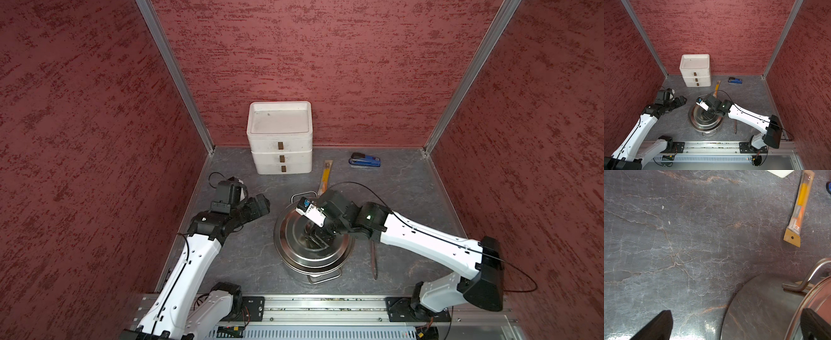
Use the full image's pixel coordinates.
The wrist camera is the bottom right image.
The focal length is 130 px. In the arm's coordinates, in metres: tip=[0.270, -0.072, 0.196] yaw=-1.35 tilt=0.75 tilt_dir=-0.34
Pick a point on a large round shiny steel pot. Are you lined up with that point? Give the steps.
Large round shiny steel pot: pixel (753, 317)
Spot straight below the gripper: (693, 281)
Gap right in the image ≈ 0.080 m
Gap up in the image ≈ -0.049 m
Image right, in the arm's axes = (cos(yaw), sin(yaw)) = (cos(-1.35), sin(-1.35)) = (0.219, -0.976)
Image up, in the arm's axes = (-sin(yaw), cos(yaw)) = (0.976, 0.219)
Move = gap right * image right + gap up * image up = 0.080 * (0.219, -0.976) + (-0.049) * (0.976, 0.219) = (-0.030, -0.089) m
New position = tip + move = (0.270, -0.072) + (-0.030, -0.089) = (0.240, -0.161) m
Length of the move = sqrt((-0.030)^2 + (-0.089)^2) = 0.094 m
Lined up (within 0.02 m)? 0.094 >= 0.02, so no
